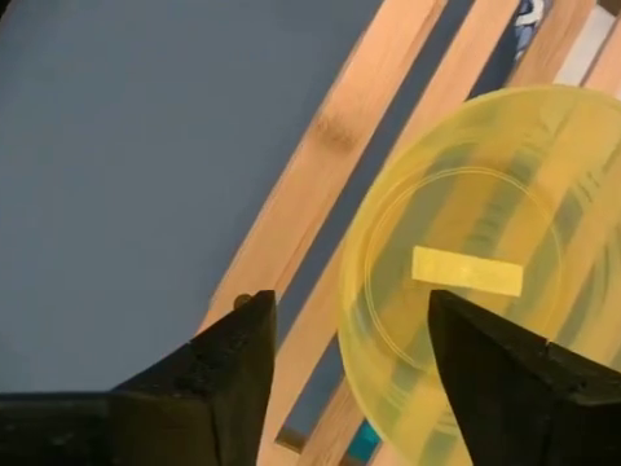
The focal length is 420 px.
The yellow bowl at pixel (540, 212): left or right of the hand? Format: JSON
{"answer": "right"}
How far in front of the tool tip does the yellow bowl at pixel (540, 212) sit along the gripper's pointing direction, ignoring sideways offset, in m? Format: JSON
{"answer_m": 0.074}
